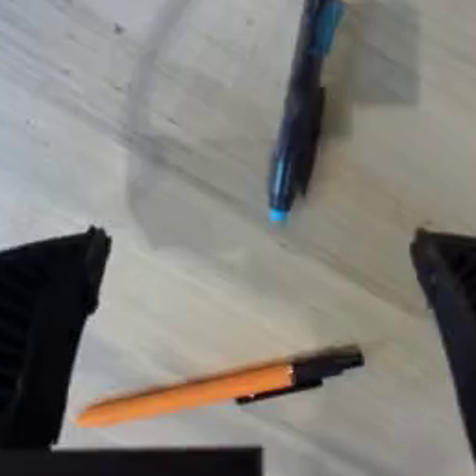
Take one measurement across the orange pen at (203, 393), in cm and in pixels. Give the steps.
Real size ≈ 14.9 cm
Endpoints: (76, 421), (364, 359)
Apparent size = √((364 - 76)² + (421 - 359)²) = 295 px
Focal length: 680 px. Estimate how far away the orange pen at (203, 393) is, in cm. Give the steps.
Depth = focal length · real size / apparent size = 680 · 14.9 / 295 = 34.3 cm
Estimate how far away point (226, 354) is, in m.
0.33
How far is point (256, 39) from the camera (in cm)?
27.9
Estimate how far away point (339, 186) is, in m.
0.30
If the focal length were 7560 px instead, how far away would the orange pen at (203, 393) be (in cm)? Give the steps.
Depth = focal length · real size / apparent size = 7560 · 14.9 / 295 = 381.8 cm
